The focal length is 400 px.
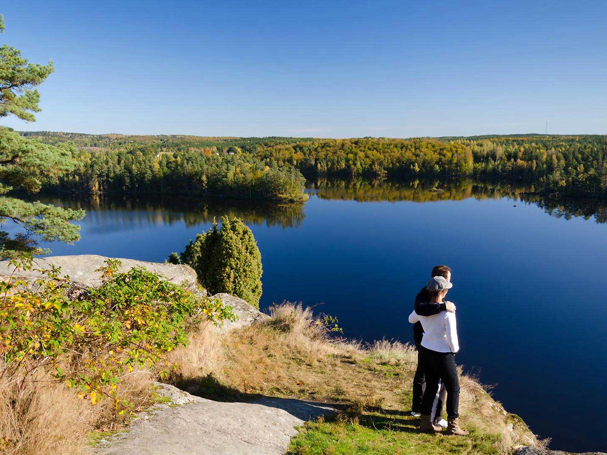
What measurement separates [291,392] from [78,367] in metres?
3.32

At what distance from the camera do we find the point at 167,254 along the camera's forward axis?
37.2m

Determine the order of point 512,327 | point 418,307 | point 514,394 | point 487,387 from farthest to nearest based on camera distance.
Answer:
point 512,327 → point 514,394 → point 487,387 → point 418,307

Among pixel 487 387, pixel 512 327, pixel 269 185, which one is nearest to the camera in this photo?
pixel 487 387

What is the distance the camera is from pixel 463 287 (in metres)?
30.0

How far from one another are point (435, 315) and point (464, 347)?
1855cm

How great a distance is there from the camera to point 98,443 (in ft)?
10.2

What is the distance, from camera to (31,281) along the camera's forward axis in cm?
549

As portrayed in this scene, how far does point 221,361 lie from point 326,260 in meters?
30.4

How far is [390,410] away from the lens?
526 cm

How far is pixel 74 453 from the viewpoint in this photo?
2.79 meters

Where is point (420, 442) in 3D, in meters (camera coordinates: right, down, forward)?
(1.26, 2.34, 4.47)

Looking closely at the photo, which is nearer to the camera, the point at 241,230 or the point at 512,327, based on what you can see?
the point at 241,230

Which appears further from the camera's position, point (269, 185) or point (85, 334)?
point (269, 185)

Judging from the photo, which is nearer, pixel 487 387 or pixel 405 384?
pixel 405 384

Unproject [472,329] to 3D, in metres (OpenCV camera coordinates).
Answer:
(9.32, 5.70, 23.04)

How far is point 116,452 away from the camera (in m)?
3.00

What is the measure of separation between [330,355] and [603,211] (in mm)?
71903

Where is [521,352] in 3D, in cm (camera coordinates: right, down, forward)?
(1072, 619, 2065)

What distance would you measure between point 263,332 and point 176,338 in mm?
4087

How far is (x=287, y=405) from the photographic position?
5086 millimetres

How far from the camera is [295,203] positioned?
7111cm

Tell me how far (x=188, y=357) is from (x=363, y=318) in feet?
63.2
